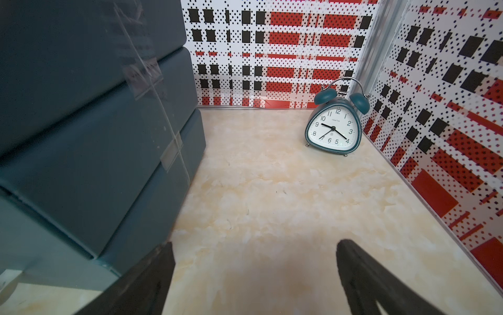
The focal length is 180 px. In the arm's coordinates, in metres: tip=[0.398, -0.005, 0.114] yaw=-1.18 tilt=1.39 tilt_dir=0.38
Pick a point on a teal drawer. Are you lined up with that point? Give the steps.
Teal drawer: at (81, 136)
Spot straight below the gripper: below the image
Error right in the image ≈ -0.095 m
Error up in the image ≈ 0.035 m
Image right, in the arm's axes = (cos(yaw), sin(yaw)) = (cos(-1.18), sin(-1.18)) = (0.381, -0.925)
Image up, in the arm's axes = (-sin(yaw), cos(yaw)) = (0.925, 0.381)
Move = error right * image right + error up * image up = -0.095 * (0.381, -0.925) + 0.035 * (0.925, 0.381) = (-0.004, 0.101) m
New position = tip + move = (0.398, -0.005) + (-0.004, 0.101) = (0.394, 0.096) m
Distance to move = sqrt((-0.004)^2 + 0.101^2) = 0.101 m
Lined up (within 0.02 m)? 0.101 >= 0.02, so no
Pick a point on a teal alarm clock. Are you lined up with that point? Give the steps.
Teal alarm clock: at (336, 127)
Spot straight below the gripper: below the image
Error right in the image ≈ 0.136 m
Error up in the image ≈ 0.209 m
Image right, in the arm's axes = (cos(yaw), sin(yaw)) = (cos(-1.18), sin(-1.18)) = (0.381, -0.925)
Image up, in the arm's axes = (-sin(yaw), cos(yaw)) = (0.925, 0.381)
Move = error right * image right + error up * image up = 0.136 * (0.381, -0.925) + 0.209 * (0.925, 0.381) = (0.245, -0.046) m
New position = tip + move = (0.398, -0.005) + (0.245, -0.046) = (0.643, -0.051) m
Distance to move = sqrt(0.245^2 + (-0.046)^2) = 0.249 m
Lined up (within 0.02 m)? 0.249 >= 0.02, so no
